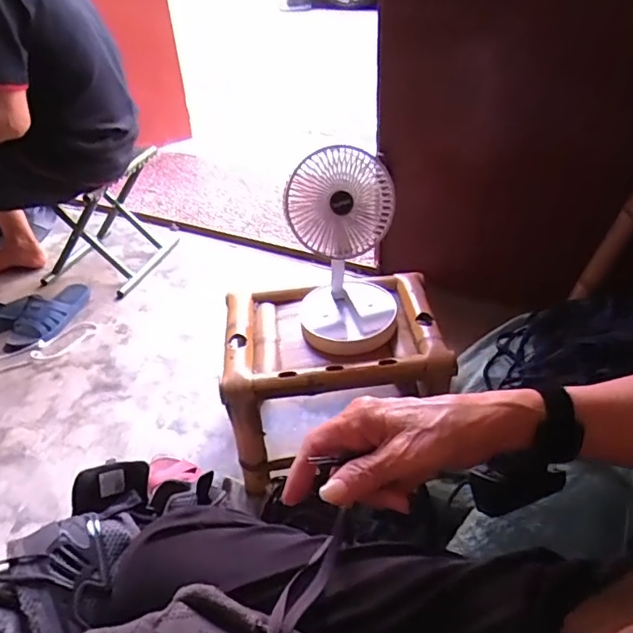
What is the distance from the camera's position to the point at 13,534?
0.942m

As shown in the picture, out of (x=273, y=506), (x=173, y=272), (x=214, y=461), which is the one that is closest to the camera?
(x=273, y=506)

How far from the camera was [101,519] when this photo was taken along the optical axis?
1.488 feet

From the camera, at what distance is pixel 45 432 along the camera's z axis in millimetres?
1104

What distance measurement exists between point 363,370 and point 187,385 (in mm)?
508

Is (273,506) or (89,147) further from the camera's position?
(89,147)

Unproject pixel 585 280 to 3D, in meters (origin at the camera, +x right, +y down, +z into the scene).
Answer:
(0.498, -0.066, 1.003)

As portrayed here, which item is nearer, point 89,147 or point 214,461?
point 214,461

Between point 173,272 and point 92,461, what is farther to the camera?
point 173,272

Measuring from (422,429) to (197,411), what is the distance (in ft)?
2.802

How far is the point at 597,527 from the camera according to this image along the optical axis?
0.709m

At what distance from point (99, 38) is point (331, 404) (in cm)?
92.9

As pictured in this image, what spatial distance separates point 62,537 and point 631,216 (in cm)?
96.2

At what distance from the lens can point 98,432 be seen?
3.566 feet

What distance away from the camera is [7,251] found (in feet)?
5.069

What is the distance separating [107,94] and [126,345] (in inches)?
22.33

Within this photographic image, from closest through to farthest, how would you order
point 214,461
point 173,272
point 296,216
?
1. point 296,216
2. point 214,461
3. point 173,272

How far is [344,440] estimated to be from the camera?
14.41 inches

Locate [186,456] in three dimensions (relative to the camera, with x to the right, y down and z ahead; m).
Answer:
(-0.249, 0.269, 1.049)

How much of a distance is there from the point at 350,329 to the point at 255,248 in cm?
77.1

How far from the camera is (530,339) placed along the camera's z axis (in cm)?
92.2

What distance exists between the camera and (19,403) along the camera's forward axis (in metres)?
1.173

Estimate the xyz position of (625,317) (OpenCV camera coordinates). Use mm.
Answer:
(428, 1, 749)
